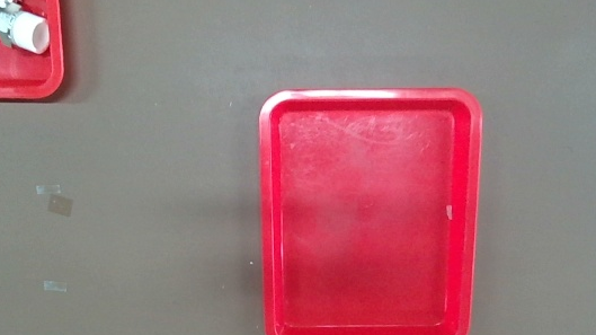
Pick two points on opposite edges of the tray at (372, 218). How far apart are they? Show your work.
Physical size ≈ 26.6 cm
Opposite edges: (261, 221), (477, 221)
Apparent size = 477 - 261 = 216 px
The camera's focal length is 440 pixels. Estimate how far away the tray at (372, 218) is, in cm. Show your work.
Distance = focal length * physical size / apparent size = 440 * 26.6 / 216 = 54.2 cm
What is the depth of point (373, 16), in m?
0.52
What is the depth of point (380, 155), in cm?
54.9
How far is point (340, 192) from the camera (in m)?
0.56
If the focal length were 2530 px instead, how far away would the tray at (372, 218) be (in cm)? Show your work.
Distance = focal length * physical size / apparent size = 2530 * 26.6 / 216 = 311.6 cm
